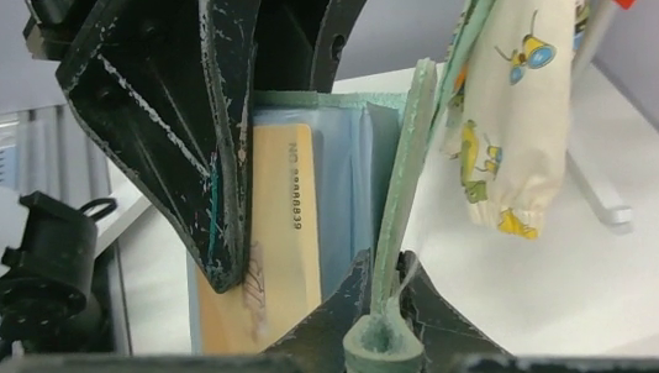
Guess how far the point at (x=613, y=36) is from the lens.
It's about 78.6 cm away.

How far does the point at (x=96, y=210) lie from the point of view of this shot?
Approximately 54.8 cm.

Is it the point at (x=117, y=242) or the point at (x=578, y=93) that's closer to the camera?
That would be the point at (x=117, y=242).

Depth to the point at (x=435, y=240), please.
Its depth is about 57.4 cm.

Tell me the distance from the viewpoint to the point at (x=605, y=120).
The camera is 71.3 cm from the point at (x=605, y=120).

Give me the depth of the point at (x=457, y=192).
61.8 cm from the camera.

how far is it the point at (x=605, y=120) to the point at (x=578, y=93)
My estimate is 6.1 cm.

